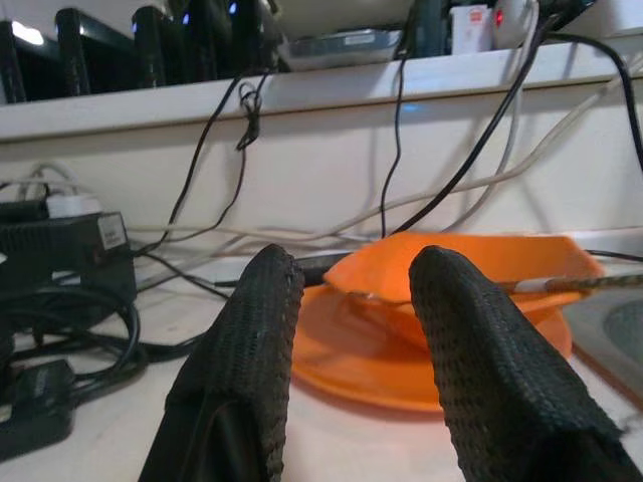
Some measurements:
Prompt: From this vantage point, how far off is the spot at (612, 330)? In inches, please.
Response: I'd estimate 12.5 inches.

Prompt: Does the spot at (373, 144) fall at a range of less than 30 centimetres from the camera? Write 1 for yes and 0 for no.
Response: 0

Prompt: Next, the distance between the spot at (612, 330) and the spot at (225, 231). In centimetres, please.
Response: They're about 38.7 centimetres apart.

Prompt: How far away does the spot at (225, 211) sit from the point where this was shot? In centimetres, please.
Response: 49.0 centimetres.

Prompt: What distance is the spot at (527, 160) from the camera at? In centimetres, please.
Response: It's 38.2 centimetres away.

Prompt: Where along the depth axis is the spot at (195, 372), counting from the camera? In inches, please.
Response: 2.5 inches from the camera.

